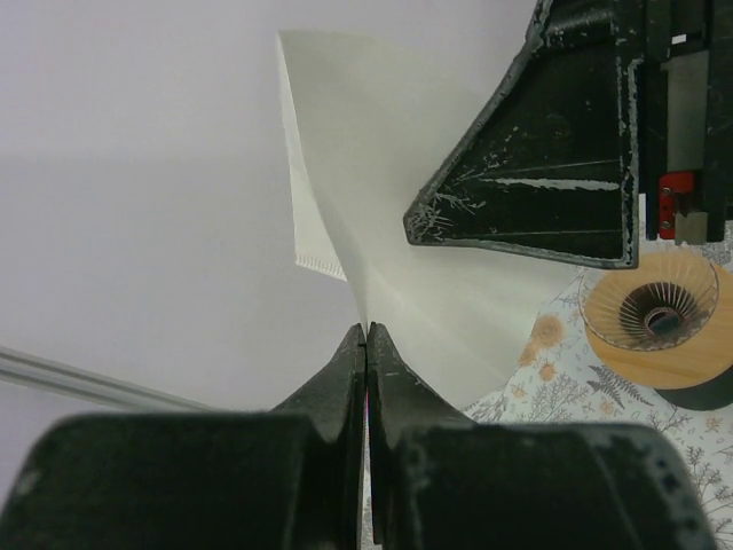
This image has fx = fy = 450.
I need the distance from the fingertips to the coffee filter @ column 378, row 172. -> Roughly 64 mm
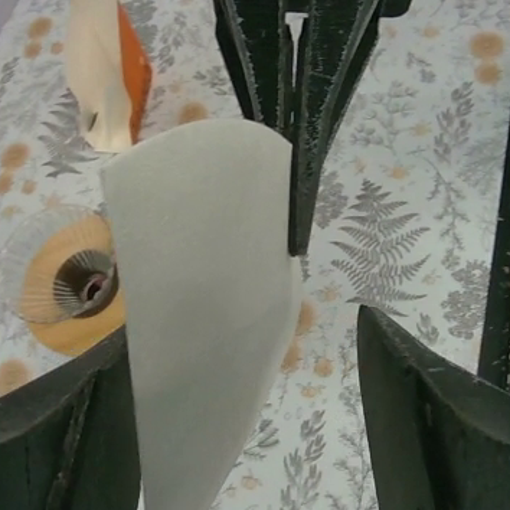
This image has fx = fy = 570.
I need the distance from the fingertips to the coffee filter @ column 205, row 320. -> Roughly 33 mm
